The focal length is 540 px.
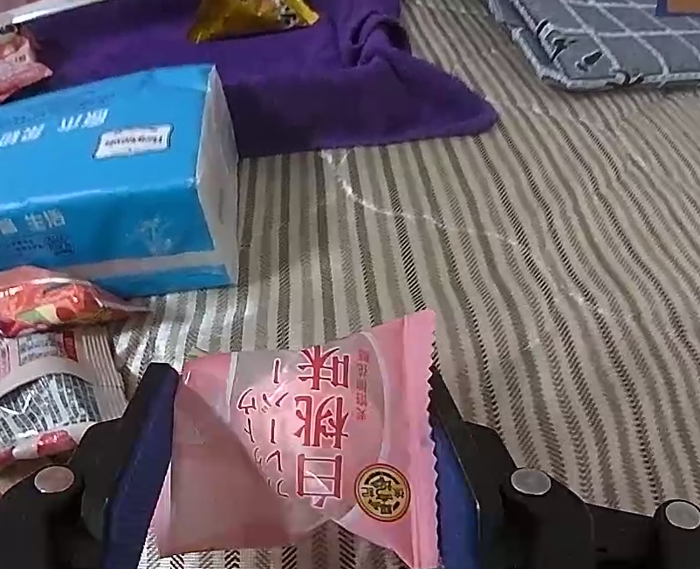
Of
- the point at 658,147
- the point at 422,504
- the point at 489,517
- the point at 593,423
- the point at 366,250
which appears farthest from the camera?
the point at 658,147

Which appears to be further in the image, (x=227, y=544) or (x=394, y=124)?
(x=394, y=124)

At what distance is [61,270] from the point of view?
176 millimetres

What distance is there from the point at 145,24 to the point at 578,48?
0.318 metres

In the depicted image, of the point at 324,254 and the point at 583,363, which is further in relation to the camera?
the point at 324,254

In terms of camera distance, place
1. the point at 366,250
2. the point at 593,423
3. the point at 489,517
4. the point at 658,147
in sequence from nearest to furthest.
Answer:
the point at 489,517
the point at 593,423
the point at 366,250
the point at 658,147

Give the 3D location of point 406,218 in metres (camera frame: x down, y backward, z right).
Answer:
(-0.027, -0.219, 0.023)

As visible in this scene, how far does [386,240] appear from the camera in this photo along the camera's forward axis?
21.1 cm

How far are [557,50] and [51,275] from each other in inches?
10.79

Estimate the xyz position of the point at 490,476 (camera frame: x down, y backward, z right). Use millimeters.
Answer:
(31, -80, 23)

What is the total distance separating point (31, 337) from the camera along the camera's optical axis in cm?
16.1

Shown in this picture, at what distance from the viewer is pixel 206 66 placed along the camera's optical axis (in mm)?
205

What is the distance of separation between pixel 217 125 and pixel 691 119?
0.265 metres

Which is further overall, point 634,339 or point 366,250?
point 366,250

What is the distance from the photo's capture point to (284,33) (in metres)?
0.340

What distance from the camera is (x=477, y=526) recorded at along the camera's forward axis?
7.1cm

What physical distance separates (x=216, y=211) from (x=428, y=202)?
0.302ft

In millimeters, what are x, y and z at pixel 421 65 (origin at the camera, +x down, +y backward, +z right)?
(-105, -243, 36)

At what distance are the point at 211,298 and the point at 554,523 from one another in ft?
0.503

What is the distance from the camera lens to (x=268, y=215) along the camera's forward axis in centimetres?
22.5

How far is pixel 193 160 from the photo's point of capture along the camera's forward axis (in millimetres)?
162

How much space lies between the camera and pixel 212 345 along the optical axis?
179 mm
